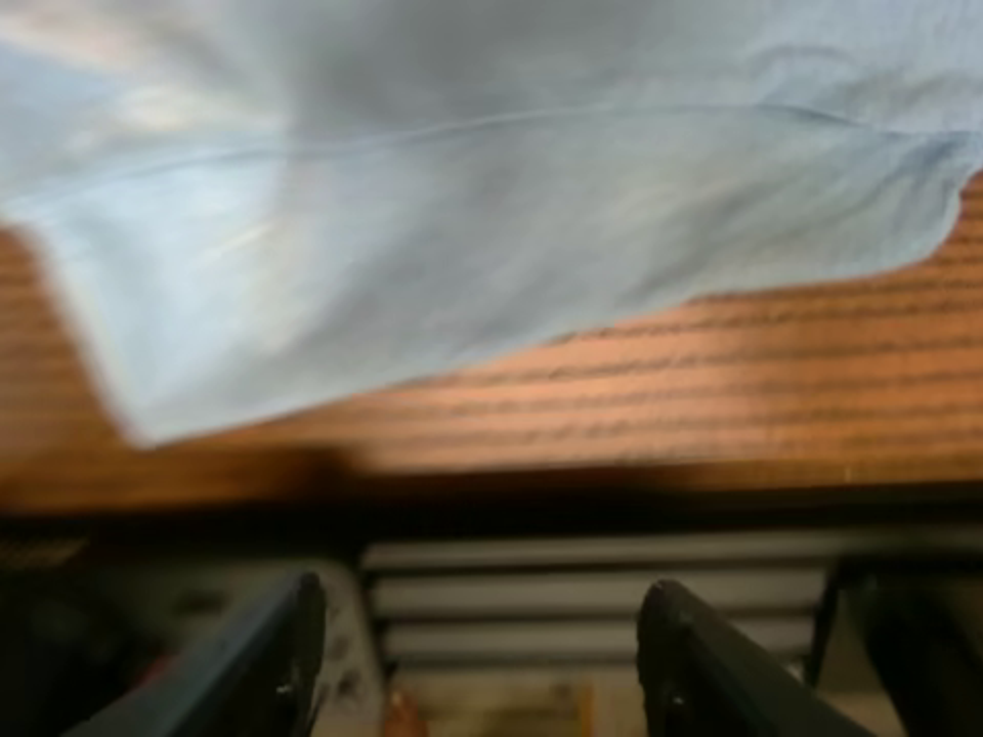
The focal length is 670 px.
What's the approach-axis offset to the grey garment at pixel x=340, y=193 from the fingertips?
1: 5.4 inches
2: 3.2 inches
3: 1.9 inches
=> 2
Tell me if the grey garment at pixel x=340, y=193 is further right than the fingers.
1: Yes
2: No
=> 2
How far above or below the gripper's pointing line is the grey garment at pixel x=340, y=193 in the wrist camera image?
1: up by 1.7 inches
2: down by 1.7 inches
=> 1
